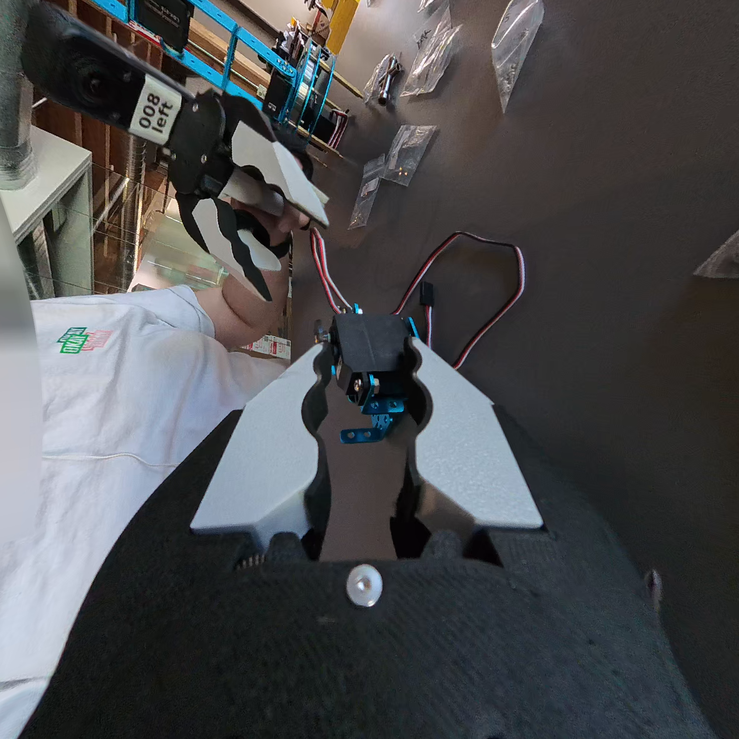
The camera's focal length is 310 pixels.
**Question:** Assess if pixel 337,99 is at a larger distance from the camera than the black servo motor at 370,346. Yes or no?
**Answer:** yes

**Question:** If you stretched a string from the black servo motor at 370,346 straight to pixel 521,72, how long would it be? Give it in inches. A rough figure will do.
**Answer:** 6

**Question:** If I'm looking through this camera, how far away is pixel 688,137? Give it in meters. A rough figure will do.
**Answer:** 0.09

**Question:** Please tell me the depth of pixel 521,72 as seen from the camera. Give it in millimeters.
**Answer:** 161

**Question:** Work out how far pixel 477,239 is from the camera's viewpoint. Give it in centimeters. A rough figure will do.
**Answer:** 16

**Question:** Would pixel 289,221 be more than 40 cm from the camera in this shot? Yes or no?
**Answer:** no

